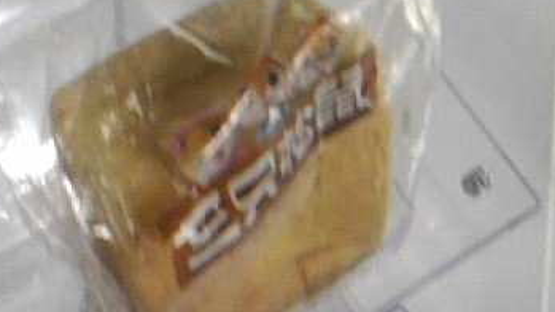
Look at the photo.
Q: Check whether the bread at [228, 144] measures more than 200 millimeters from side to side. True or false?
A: False
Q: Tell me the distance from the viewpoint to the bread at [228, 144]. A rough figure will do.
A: Roughly 155 millimeters
